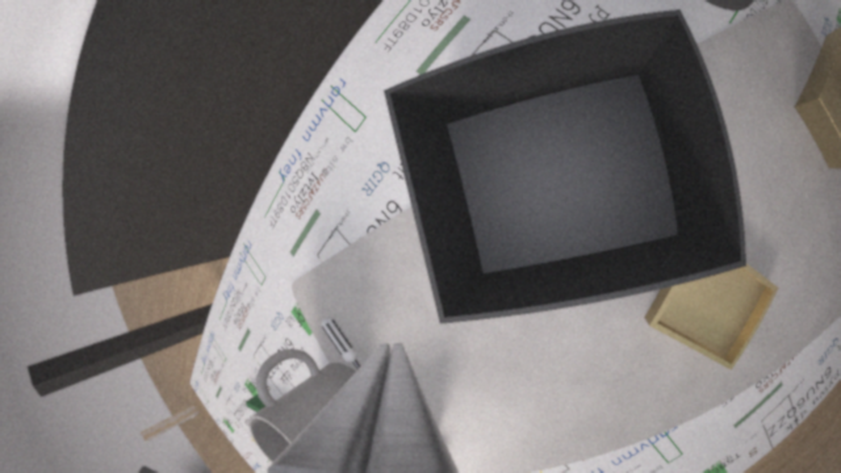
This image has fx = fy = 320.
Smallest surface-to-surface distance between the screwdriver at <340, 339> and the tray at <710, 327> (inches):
9 inches
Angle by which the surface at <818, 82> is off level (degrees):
89 degrees
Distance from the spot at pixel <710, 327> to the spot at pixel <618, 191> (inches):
5 inches
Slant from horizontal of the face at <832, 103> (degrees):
0 degrees
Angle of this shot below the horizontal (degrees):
65 degrees
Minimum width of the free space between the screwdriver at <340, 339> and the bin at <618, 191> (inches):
5 inches
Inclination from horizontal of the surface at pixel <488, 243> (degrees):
0 degrees
